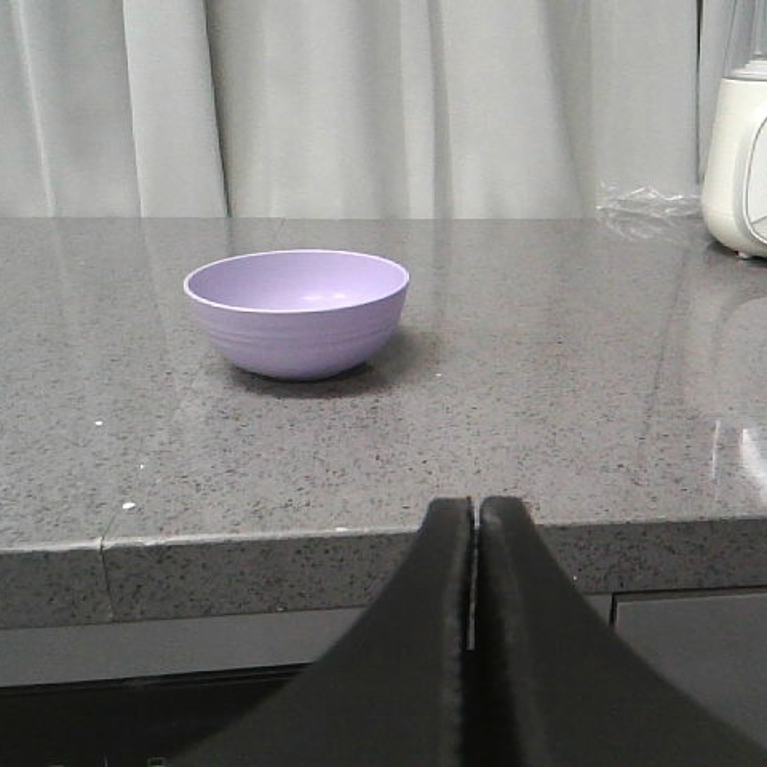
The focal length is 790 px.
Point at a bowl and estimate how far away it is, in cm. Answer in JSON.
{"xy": [296, 315], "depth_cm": 42.9}
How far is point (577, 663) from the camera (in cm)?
7.5
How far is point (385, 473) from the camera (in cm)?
38.7
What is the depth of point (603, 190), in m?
0.980
